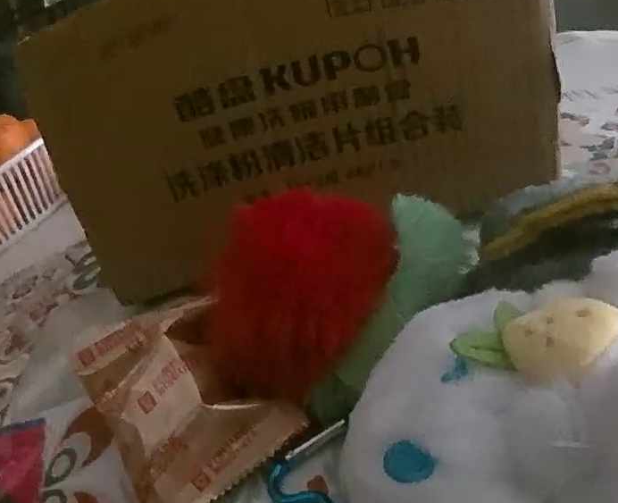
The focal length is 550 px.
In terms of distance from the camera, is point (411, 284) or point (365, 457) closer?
point (365, 457)

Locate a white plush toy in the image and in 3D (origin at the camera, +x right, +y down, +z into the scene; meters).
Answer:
(530, 431), at (0.043, 0.034, 0.096)

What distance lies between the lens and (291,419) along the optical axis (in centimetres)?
17.3

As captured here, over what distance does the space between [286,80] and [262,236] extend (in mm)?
89

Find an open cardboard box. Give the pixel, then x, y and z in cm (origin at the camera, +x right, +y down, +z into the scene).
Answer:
(291, 101), at (-1.0, -6.5, 23.4)

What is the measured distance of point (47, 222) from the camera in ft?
1.665

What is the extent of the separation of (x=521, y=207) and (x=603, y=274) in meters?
0.063

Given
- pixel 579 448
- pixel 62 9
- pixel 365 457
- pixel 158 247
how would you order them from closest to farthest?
pixel 579 448 → pixel 365 457 → pixel 158 247 → pixel 62 9

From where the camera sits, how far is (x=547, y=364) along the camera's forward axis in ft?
0.329

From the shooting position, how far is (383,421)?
117 millimetres

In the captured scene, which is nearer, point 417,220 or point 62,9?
point 417,220

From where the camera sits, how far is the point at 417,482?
0.339ft

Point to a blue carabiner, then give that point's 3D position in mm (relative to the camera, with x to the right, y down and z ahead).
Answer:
(300,495), at (-4, 73, 157)

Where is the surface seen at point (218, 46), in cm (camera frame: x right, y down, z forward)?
(-4.1, -8.7, 22.0)

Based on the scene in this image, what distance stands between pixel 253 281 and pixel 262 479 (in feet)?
0.213

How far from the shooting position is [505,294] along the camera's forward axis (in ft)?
0.437

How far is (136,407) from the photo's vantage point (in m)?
0.177

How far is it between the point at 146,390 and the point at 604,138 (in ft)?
1.029

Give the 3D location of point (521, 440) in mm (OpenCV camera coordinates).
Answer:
(41, 36, 97)

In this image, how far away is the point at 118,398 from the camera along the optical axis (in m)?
0.190

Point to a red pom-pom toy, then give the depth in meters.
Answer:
(300, 278), 0.163 meters
